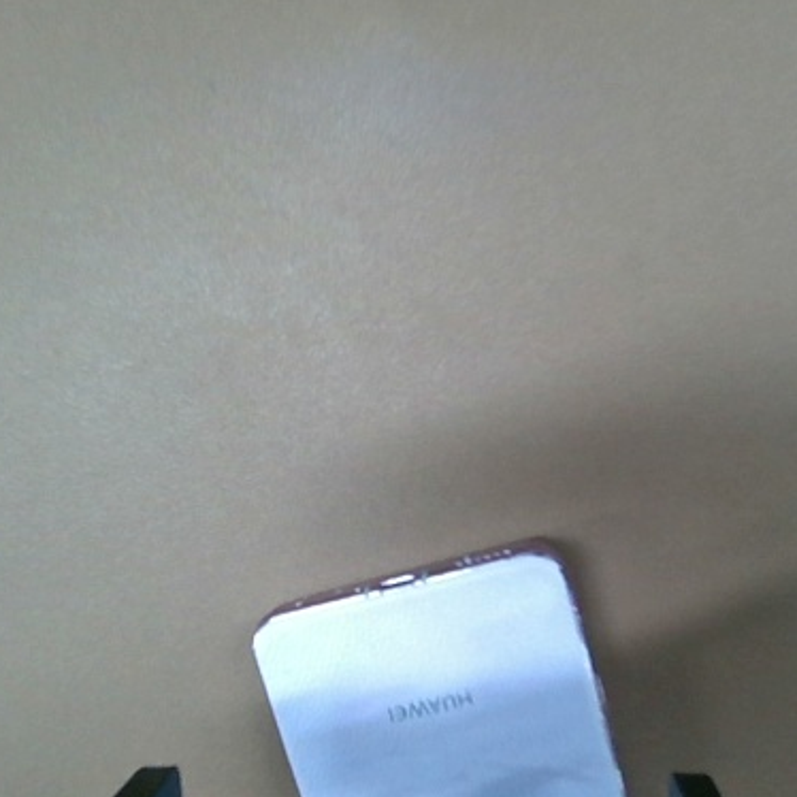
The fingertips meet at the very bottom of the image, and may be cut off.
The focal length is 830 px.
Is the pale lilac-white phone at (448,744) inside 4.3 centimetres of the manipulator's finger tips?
Yes.

